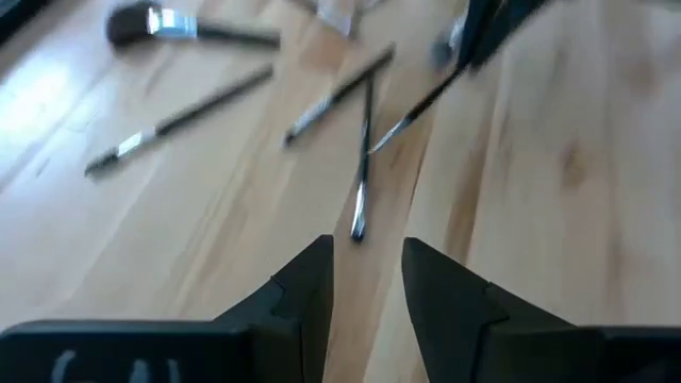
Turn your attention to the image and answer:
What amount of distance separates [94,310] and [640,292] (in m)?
0.338

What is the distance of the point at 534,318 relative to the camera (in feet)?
0.197

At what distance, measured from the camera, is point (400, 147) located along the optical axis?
0.862 ft

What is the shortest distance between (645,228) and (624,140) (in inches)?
3.02

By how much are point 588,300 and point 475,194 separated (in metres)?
0.096

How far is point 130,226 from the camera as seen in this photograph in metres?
0.223

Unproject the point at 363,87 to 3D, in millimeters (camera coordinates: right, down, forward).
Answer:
(17, -89, 288)

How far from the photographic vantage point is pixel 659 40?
1.093 feet

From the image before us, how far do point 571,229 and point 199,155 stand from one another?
0.269m

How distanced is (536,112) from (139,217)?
0.313 m

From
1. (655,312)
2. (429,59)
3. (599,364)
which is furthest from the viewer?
(429,59)

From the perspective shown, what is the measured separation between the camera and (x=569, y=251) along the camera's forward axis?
23.1 centimetres

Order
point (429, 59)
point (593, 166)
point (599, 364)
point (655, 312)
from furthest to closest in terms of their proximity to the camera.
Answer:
point (429, 59)
point (593, 166)
point (655, 312)
point (599, 364)

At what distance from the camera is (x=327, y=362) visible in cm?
19.3

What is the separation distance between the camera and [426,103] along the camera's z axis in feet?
0.932

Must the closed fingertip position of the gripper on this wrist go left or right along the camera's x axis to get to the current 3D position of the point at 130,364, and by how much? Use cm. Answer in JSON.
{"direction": "left", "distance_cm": 3.2}

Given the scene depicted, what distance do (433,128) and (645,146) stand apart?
0.172m

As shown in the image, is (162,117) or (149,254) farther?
(162,117)

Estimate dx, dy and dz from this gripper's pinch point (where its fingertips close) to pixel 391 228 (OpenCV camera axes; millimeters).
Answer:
(22, 4, 123)

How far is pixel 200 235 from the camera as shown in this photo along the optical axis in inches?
8.79

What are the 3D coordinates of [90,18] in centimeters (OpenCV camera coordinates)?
(-22.8, -15.9, 30.9)

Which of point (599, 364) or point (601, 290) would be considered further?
point (601, 290)

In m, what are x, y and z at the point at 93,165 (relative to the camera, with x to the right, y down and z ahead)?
(-0.177, -0.020, 0.242)

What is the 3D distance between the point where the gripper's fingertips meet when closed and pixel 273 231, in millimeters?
130

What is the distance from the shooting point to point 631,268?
22.7 cm

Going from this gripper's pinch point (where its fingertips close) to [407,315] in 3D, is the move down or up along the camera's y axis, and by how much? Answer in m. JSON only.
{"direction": "down", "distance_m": 0.054}

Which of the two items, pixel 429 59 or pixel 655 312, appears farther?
pixel 429 59
